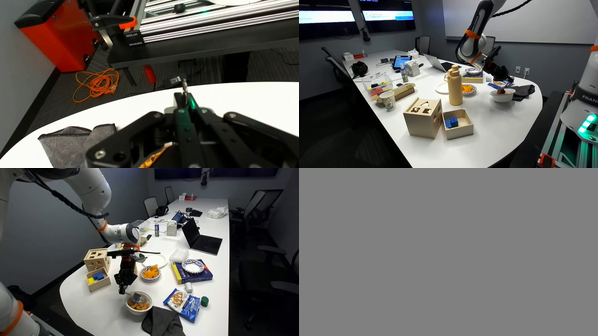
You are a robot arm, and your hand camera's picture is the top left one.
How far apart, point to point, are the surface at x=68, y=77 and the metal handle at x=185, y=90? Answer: 1902 mm
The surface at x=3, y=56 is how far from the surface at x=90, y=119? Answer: 1414 mm
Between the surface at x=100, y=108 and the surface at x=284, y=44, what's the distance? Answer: 400 mm
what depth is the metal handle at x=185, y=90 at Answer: 169 mm
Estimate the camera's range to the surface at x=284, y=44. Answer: 296 mm
